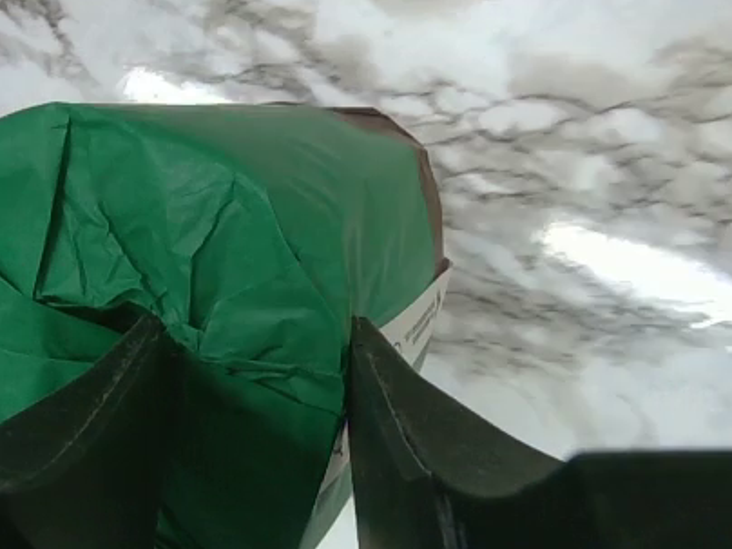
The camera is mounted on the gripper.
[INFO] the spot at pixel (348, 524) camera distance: 0.328 m
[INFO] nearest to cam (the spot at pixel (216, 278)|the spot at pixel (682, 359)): the spot at pixel (216, 278)
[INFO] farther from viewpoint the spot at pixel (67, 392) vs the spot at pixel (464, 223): the spot at pixel (464, 223)
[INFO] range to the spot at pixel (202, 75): 0.326 m
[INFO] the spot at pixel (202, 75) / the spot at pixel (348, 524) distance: 0.218 m
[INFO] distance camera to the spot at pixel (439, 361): 0.322 m
